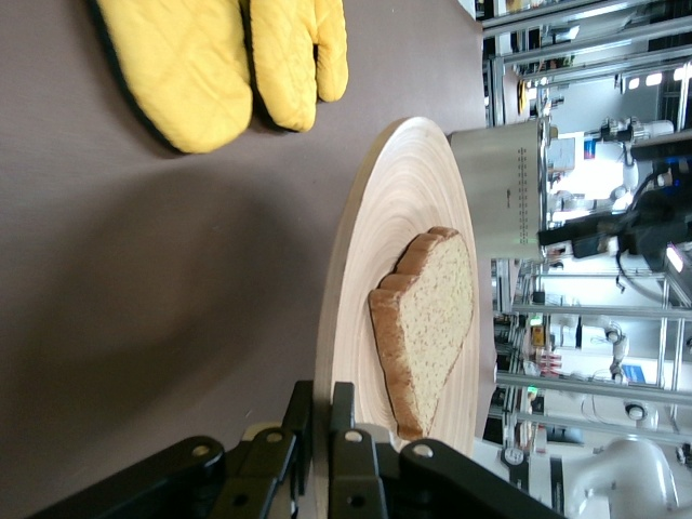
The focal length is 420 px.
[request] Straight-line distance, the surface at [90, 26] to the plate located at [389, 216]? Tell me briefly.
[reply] Just about 16.8 cm.
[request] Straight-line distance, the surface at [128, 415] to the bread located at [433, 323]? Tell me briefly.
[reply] Just about 16.9 cm.
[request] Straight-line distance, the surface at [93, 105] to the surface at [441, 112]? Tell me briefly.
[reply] Just about 72.0 cm.
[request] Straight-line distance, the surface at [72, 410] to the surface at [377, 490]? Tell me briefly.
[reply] Just about 15.8 cm.
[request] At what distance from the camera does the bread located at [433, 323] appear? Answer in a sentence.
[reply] It's roughly 24.8 cm from the lens.
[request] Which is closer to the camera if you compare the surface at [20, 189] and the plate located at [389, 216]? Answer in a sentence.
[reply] The surface at [20, 189] is the nearer one.
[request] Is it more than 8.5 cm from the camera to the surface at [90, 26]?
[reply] yes
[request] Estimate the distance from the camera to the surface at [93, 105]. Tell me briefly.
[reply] Roughly 19.1 cm from the viewpoint.
